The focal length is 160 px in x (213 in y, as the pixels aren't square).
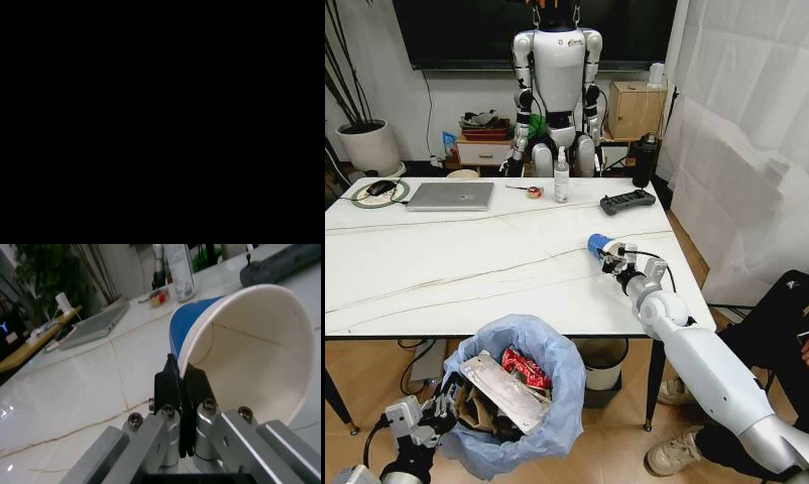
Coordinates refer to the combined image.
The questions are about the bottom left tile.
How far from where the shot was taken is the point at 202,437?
3.56 inches

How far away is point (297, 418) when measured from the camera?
16.5cm

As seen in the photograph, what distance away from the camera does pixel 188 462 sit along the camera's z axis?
0.171 meters

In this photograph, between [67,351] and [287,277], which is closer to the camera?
[287,277]

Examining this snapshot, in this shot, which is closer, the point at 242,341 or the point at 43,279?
the point at 242,341

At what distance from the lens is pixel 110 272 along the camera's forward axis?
2578 millimetres

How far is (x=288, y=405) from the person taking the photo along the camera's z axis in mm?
127

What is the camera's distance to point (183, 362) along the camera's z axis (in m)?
0.114

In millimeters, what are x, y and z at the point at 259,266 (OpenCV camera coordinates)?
(211, -158, 341)

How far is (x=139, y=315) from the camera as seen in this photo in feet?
1.928

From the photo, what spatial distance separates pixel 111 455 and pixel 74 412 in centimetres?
33.4

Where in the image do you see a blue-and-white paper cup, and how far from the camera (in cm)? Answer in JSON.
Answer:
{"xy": [240, 344], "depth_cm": 16.2}

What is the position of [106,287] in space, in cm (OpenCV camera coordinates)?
(-80.3, -89.3, 246.3)

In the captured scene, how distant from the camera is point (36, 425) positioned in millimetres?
393

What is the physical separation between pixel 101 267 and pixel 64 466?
2.649 metres

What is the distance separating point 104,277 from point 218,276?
2.305m

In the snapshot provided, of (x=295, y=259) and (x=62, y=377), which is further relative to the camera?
(x=62, y=377)

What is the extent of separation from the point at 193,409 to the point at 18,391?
0.783 metres
